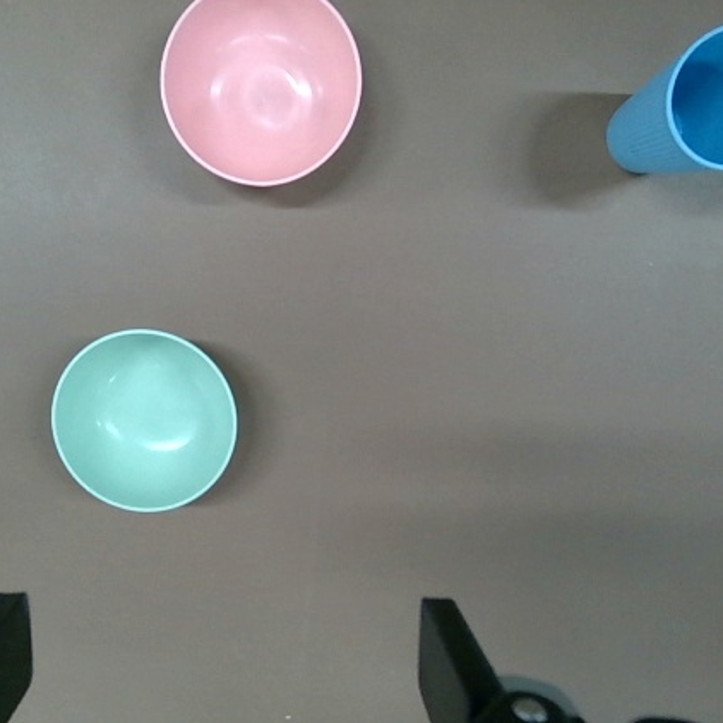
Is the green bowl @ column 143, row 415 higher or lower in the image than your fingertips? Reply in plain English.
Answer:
In the image, the green bowl @ column 143, row 415 appears higher than the fingertips.
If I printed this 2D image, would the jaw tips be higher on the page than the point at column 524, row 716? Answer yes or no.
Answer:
Yes.
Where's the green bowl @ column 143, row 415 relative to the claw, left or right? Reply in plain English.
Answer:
To line up with the green bowl @ column 143, row 415, the gripper must shift left.
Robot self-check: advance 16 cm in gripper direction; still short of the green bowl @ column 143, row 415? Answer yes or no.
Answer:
Yes
